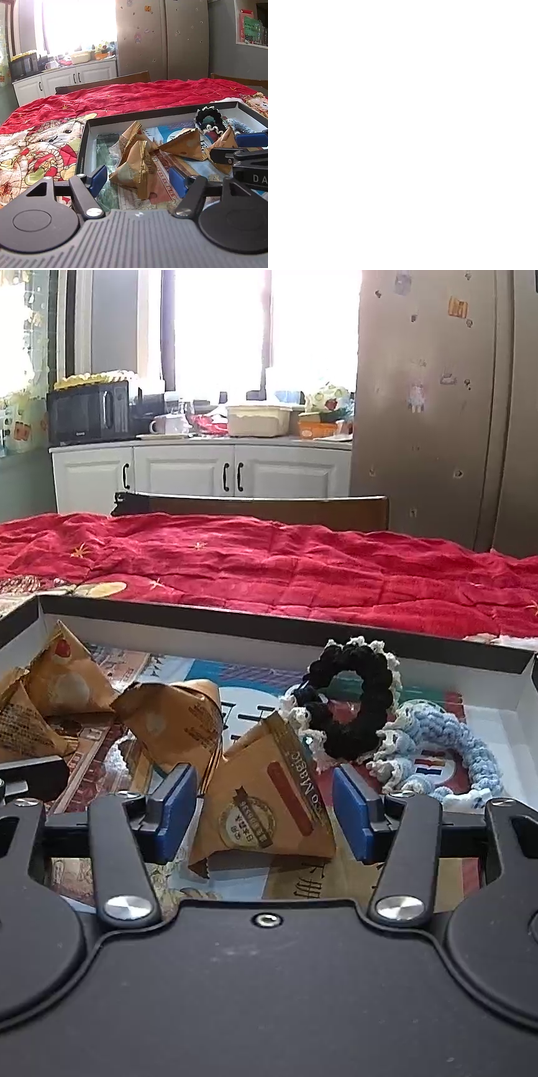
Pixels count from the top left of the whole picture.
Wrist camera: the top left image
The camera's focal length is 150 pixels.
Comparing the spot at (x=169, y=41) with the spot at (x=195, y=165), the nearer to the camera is the spot at (x=195, y=165).
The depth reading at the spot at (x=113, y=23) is 1131 millimeters.
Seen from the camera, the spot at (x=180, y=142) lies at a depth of 186 millimeters.
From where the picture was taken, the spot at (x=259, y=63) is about 768 millimeters away.
